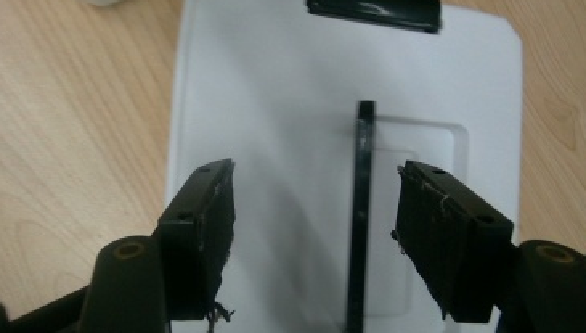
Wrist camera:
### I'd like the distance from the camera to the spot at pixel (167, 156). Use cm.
Close to 17.3 centimeters.

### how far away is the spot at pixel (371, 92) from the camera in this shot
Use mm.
170 millimeters or so.

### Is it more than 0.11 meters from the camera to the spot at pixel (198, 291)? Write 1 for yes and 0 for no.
0

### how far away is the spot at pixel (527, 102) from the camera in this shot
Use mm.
Somewhere near 224 millimeters.

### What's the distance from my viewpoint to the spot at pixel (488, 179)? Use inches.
Around 7.4 inches.

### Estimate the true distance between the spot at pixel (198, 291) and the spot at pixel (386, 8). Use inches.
Approximately 6.1 inches.

